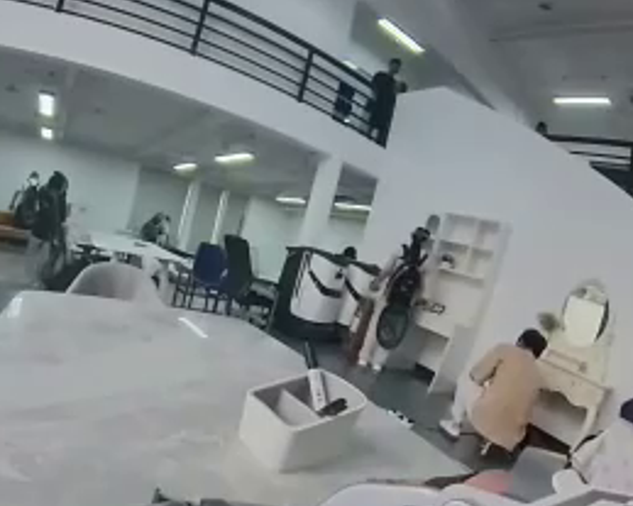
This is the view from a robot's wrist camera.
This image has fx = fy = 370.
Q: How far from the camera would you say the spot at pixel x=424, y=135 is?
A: The depth is 4.636 m.
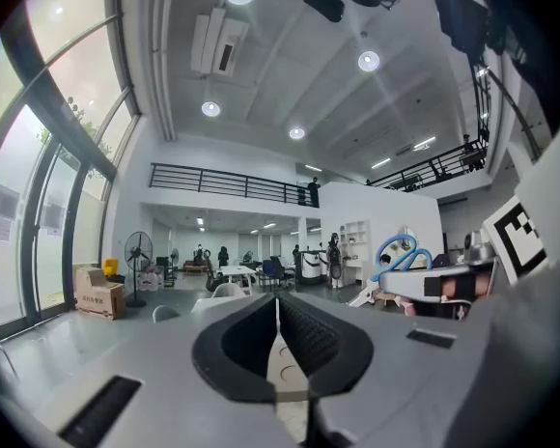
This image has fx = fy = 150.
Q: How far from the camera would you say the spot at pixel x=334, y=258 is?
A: The depth is 3.457 m.
